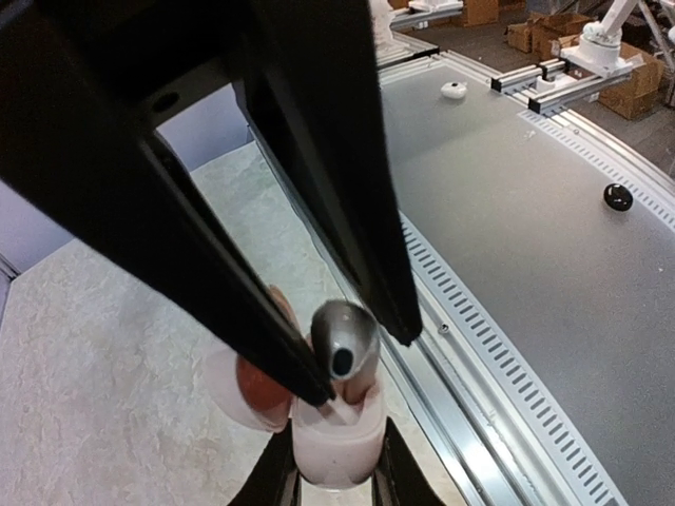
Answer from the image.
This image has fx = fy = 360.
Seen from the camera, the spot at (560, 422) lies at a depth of 277 mm.
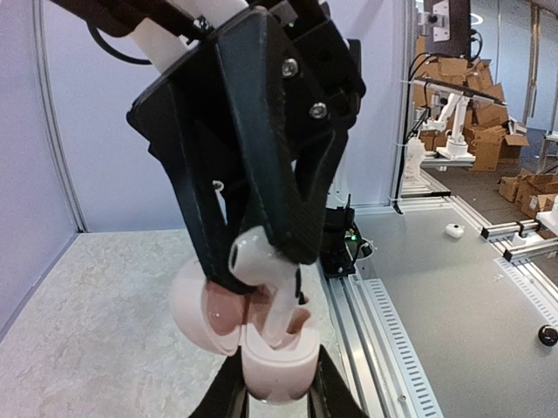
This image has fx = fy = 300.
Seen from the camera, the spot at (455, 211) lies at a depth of 840 mm.
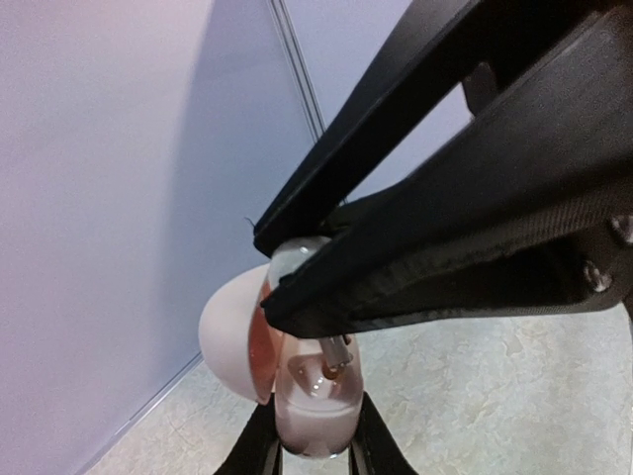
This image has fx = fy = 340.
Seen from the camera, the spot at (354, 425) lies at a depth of 66 mm.
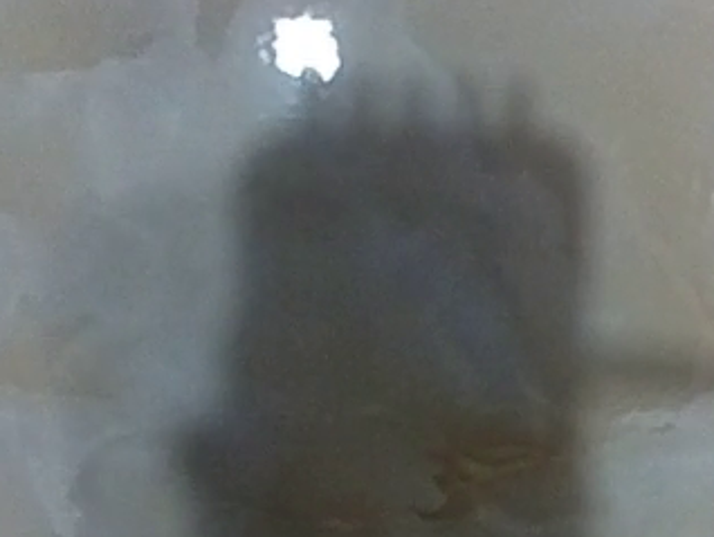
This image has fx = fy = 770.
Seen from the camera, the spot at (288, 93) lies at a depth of 77 mm.
